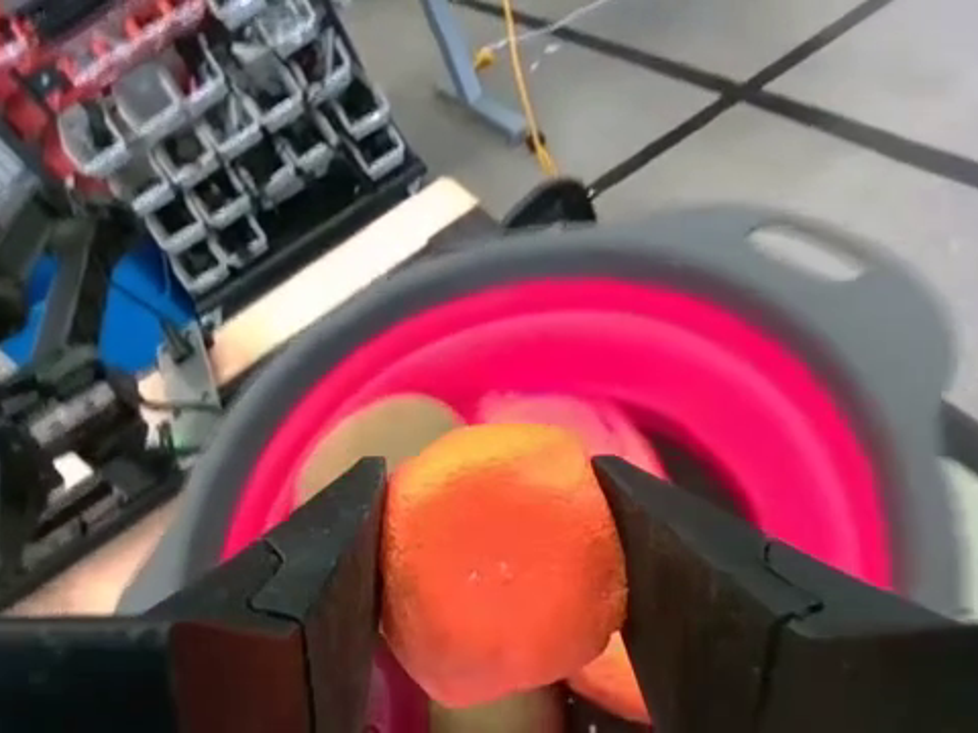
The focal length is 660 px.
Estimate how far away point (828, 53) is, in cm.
192.8
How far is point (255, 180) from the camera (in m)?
2.132
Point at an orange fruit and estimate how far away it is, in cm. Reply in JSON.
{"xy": [496, 560], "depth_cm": 8.8}
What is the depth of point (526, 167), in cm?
212.6
